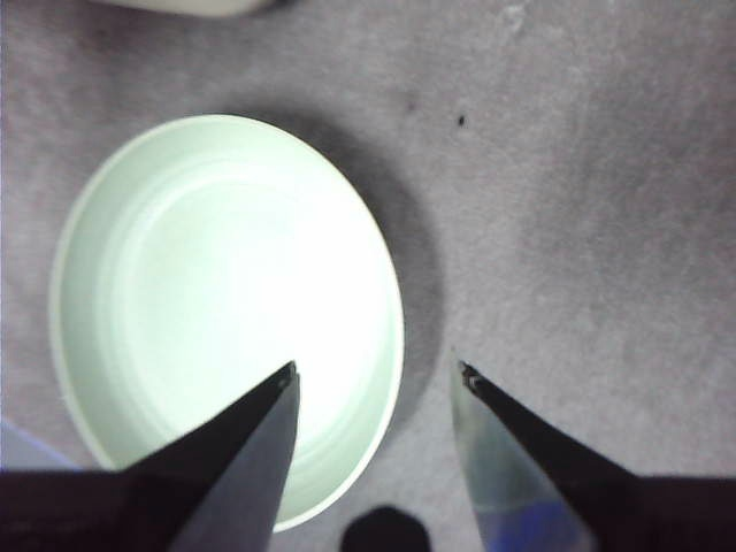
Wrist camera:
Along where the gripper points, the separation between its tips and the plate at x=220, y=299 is 13.7cm.
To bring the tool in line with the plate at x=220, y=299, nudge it left.
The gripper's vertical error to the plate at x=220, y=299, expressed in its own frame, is 4.0cm down.
